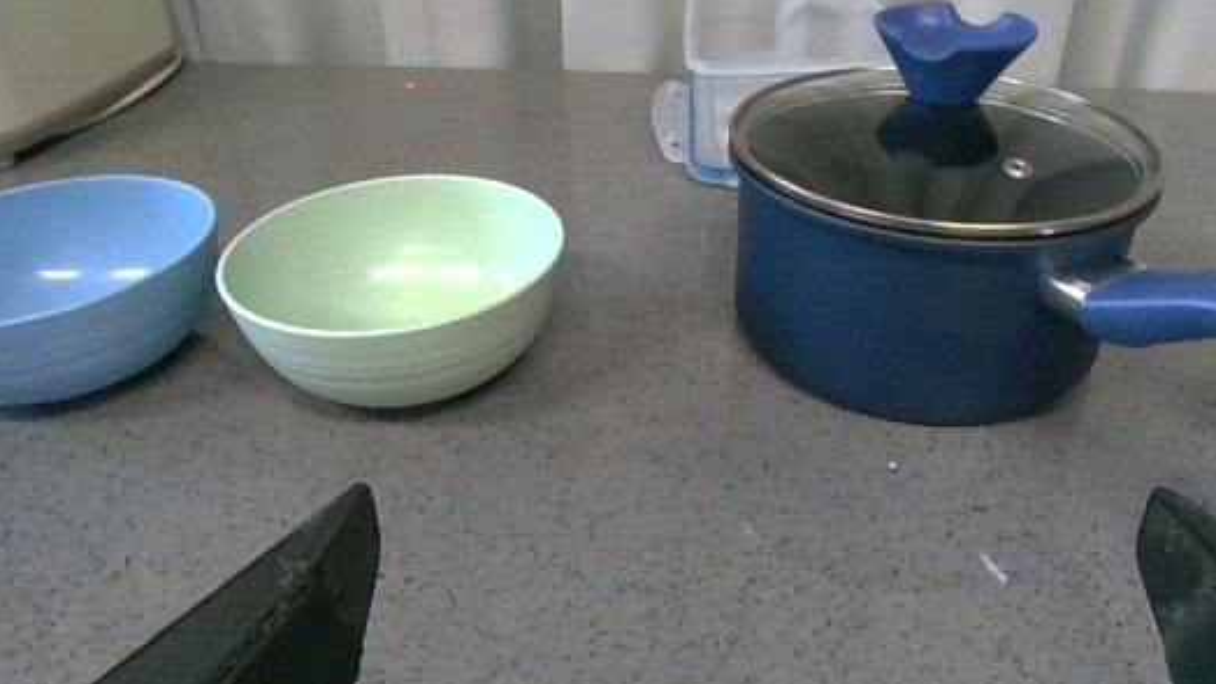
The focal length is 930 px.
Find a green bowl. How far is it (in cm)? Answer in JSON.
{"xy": [388, 293], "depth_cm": 41.7}
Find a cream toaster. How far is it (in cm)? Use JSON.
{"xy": [47, 24], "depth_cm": 59.0}
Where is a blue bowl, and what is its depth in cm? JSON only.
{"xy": [63, 286], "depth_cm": 41.6}
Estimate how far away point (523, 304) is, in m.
0.340
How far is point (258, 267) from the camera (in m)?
0.371
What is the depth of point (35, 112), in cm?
58.0
